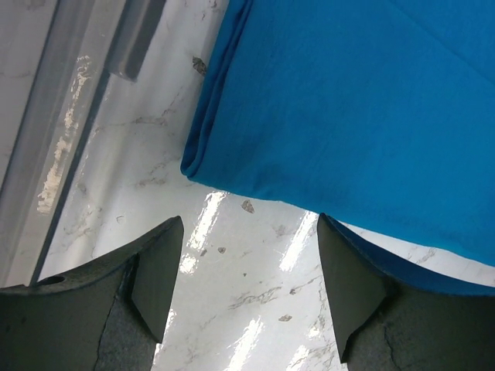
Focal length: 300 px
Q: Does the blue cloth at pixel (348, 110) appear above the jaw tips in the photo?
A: Yes
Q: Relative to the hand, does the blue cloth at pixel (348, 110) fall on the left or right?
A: Right
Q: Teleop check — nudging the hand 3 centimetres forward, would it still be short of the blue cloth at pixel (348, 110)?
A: Yes
